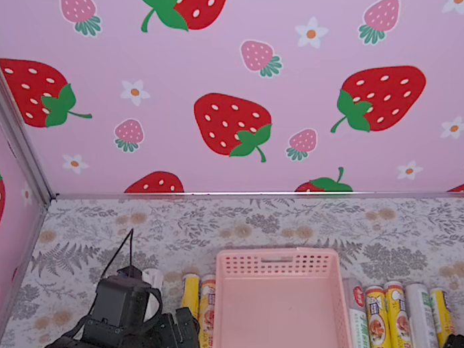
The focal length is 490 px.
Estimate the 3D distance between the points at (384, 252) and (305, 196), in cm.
26.1
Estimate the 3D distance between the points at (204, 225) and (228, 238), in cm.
7.1
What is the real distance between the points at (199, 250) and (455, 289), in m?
0.57
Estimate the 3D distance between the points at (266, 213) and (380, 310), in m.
0.38
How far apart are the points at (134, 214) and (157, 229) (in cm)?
8.2
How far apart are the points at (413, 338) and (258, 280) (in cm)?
33.4
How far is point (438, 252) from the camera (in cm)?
113.1
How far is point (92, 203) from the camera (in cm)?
122.6
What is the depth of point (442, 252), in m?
1.13
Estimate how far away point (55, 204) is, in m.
1.23
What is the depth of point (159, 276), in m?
1.03
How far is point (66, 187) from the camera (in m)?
1.26
